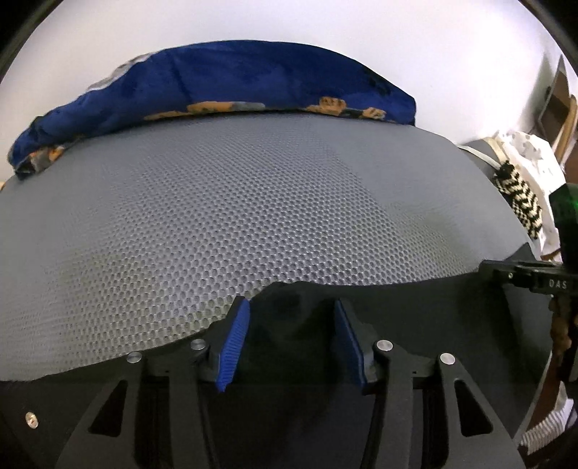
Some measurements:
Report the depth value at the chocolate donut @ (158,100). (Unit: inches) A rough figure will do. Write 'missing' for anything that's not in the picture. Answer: missing
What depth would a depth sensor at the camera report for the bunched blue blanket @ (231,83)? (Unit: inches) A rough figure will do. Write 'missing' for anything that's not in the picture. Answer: Approx. 9 in.
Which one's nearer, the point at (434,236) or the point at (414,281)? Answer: The point at (414,281).
